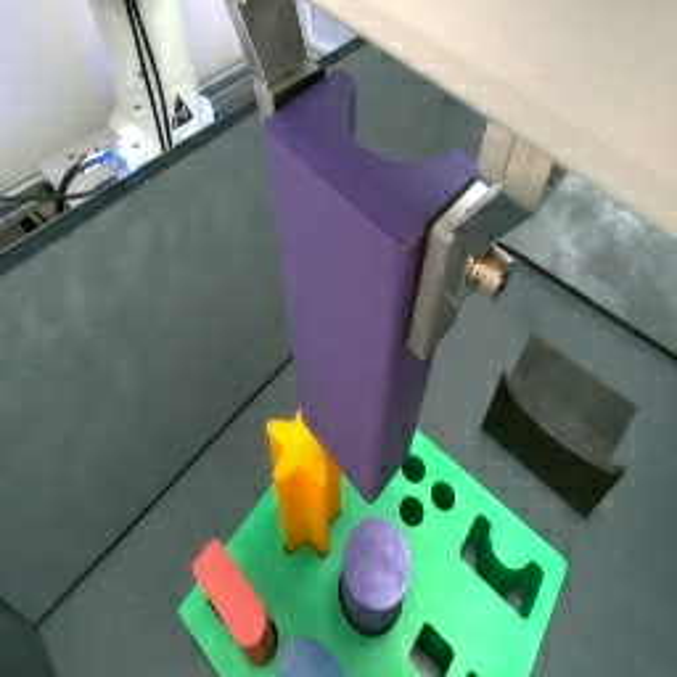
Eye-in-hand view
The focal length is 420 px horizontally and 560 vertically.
What's the distance to point (278, 120) from the camera position?
Options: 13.5 centimetres | 9.7 centimetres
=> 13.5 centimetres
Which one is closer up, point (543, 572) or point (503, 152)?
Options: point (543, 572) | point (503, 152)
=> point (503, 152)
If I drew a straight line from point (503, 152) to point (268, 342), how long would it be?
Options: 41.7 centimetres | 19.3 centimetres
=> 41.7 centimetres
Which is closer: point (186, 104), point (268, 342)?
Options: point (186, 104) | point (268, 342)
=> point (268, 342)
What's the range from the camera to point (413, 120)?
Options: 33.8 centimetres | 207.6 centimetres | 113.3 centimetres | 61.9 centimetres
=> 61.9 centimetres
How far away does point (170, 643) sit from the point where this was shot?
Options: 64.8 centimetres | 36.0 centimetres
=> 36.0 centimetres
From point (543, 572), how far is point (170, 643)?
Options: 48.1 centimetres | 71.7 centimetres | 32.3 centimetres
=> 32.3 centimetres
